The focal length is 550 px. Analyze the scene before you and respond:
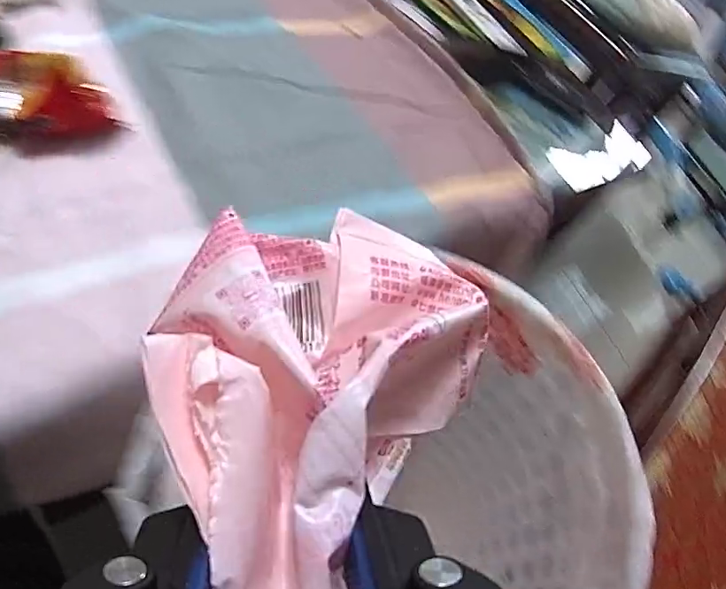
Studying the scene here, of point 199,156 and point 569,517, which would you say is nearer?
point 199,156

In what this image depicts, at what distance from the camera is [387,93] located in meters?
0.420

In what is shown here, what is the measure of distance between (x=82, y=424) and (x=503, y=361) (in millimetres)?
269

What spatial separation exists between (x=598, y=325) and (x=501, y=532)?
89.3 centimetres

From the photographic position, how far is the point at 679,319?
1.164 metres

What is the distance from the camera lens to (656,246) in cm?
153.1

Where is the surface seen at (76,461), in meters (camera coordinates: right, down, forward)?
(-0.139, 0.081, 0.232)

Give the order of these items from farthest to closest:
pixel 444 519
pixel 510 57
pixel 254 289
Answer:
pixel 510 57 → pixel 444 519 → pixel 254 289

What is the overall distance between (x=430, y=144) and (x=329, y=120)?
8.1 cm

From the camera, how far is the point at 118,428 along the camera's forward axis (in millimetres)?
235

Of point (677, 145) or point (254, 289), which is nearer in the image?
point (254, 289)

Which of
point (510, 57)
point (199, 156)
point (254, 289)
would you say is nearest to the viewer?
point (254, 289)

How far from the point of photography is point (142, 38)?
1.142 ft

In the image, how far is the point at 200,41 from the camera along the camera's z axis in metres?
0.370

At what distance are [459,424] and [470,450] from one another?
2.5cm

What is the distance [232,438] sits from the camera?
9.3 cm

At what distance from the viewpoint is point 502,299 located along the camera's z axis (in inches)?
13.52

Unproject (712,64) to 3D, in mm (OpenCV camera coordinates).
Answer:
(1391, -905, 1662)

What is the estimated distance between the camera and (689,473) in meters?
0.483

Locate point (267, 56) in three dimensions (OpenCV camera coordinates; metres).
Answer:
(-0.068, -0.186, 0.389)

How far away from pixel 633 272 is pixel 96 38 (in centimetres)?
140.2

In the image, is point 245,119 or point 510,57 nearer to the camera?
point 245,119

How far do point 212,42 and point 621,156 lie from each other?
476mm
